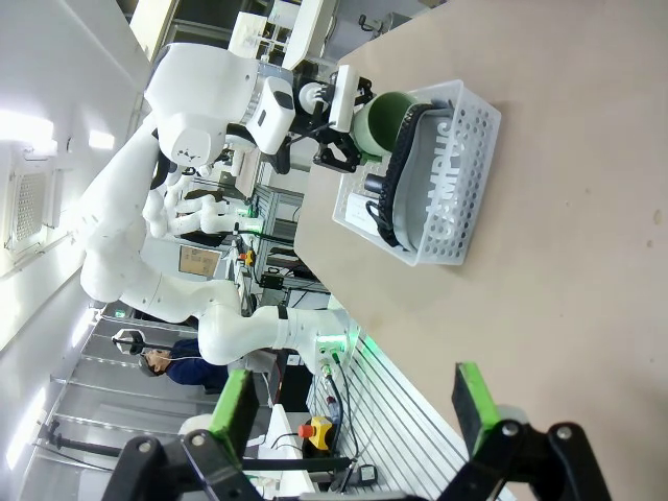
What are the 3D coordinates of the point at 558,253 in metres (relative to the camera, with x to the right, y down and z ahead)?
(0.209, -0.004, 0.309)

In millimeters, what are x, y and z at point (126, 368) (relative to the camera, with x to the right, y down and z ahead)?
(-2257, 1210, 3554)

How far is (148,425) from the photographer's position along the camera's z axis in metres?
3.104

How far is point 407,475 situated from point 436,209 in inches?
22.03

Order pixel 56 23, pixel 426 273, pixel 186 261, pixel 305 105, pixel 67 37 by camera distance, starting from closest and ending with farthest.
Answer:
pixel 305 105 < pixel 426 273 < pixel 56 23 < pixel 67 37 < pixel 186 261

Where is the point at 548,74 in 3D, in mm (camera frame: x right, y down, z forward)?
(232, -199, 330)

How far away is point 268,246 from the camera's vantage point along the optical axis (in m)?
2.374

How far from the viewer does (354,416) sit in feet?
2.939

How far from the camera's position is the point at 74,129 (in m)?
2.615

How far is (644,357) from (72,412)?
13.345 ft

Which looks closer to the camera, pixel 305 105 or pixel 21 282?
pixel 305 105

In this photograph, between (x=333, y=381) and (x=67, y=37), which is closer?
(x=333, y=381)

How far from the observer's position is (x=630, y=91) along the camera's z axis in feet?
0.773

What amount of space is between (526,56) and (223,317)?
2.622ft

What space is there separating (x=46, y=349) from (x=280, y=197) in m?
2.624

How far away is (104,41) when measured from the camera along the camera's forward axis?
8.443ft

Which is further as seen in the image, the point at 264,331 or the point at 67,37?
the point at 67,37

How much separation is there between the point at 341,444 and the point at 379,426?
0.202m

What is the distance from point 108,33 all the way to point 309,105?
11.382ft

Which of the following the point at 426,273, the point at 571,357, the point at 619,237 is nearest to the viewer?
the point at 619,237

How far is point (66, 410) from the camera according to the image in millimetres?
2795

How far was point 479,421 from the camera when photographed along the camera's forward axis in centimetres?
11.5

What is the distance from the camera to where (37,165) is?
205.4cm
